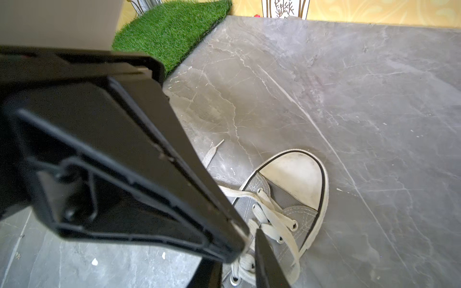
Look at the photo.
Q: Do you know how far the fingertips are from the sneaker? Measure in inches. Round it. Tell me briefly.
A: Close to 3 in.
